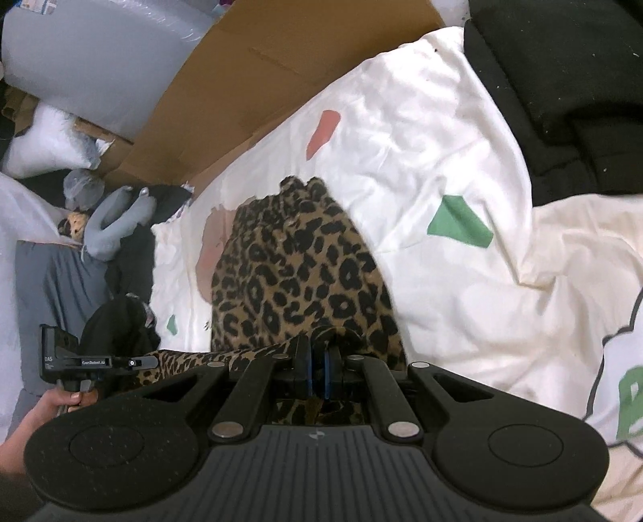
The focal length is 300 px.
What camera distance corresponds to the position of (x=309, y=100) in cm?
46.2

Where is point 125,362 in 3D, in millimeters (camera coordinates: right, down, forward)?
(-297, 139, 375)

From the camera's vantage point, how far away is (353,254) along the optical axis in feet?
0.793

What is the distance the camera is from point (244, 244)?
32.9 centimetres

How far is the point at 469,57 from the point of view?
8.24 inches

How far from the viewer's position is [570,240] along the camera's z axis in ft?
0.472

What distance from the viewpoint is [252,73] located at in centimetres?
41.1

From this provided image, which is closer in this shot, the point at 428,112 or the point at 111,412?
the point at 111,412

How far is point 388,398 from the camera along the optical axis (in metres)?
0.070

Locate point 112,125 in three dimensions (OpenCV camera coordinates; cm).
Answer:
(-58.2, -41.4, 62.2)

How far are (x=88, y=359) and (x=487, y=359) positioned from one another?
49.2 cm

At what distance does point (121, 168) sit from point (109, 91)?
27.0 cm

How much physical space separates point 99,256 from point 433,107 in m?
0.888

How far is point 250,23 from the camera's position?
299 mm

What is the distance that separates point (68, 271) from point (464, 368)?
1027 millimetres

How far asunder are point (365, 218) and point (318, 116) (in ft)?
0.705

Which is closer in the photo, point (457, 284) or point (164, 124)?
point (457, 284)

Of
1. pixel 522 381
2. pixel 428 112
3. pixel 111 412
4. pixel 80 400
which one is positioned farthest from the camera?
pixel 80 400

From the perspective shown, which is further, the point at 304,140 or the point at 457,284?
the point at 304,140

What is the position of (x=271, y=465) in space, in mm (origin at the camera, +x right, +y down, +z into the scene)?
(-9, 35, 46)

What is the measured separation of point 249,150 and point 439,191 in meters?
0.418

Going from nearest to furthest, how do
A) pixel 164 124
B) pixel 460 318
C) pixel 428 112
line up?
pixel 460 318 → pixel 428 112 → pixel 164 124

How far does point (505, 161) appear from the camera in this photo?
179 mm
